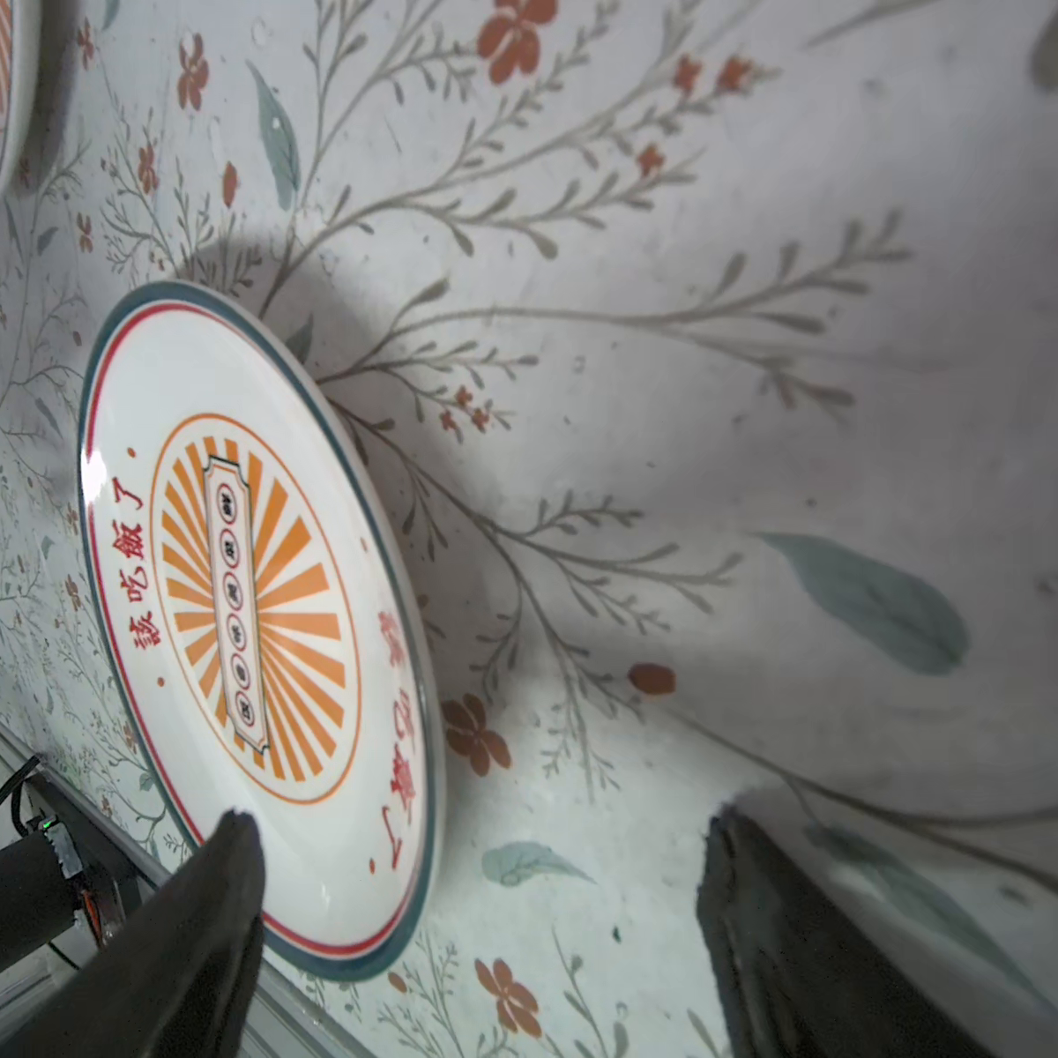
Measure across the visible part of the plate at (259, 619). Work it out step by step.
True span ≈ 16.6 cm
Edge pixels: (156, 283), (368, 975)
Apparent span = √((368 - 156)² + (975 - 283)²) = 724 px
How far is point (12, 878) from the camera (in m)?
0.353
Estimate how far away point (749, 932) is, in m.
0.082
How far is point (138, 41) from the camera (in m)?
0.164
